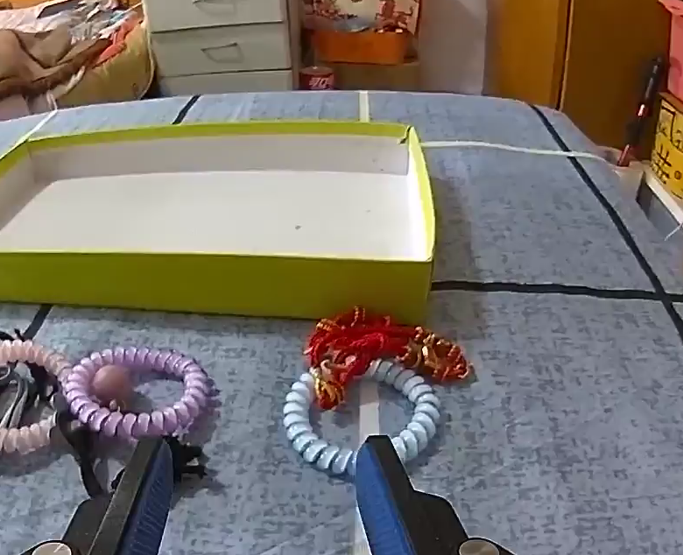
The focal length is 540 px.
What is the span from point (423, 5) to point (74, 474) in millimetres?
1815

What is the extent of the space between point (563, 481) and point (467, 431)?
0.130ft

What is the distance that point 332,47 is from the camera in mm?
1540

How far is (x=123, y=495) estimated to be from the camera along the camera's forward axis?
0.09m

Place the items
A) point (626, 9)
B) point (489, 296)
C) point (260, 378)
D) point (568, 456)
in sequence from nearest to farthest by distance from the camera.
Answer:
point (568, 456), point (260, 378), point (489, 296), point (626, 9)

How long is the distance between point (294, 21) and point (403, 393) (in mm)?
1401

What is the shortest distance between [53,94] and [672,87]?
126.6cm

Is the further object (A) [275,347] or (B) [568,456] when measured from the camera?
(A) [275,347]

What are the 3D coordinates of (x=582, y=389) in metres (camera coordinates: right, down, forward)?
(0.097, 0.042, 0.195)

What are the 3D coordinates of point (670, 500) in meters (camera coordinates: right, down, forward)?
(0.119, 0.074, 0.152)

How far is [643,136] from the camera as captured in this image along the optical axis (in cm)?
99.8

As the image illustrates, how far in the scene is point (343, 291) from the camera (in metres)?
0.21

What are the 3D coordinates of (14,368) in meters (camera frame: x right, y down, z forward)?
(-0.136, 0.037, 0.194)

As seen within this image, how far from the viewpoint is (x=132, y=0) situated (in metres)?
1.50

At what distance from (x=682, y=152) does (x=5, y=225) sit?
1.08m

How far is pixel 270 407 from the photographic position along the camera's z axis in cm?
18.9

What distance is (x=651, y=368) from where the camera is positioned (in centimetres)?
20.4

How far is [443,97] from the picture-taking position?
0.46 m

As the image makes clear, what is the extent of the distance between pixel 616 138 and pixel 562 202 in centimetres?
90.2

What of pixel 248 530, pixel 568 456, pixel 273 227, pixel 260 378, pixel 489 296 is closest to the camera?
pixel 248 530

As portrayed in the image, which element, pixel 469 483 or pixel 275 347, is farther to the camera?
pixel 275 347

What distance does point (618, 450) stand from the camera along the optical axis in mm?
172

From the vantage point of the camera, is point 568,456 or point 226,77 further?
point 226,77
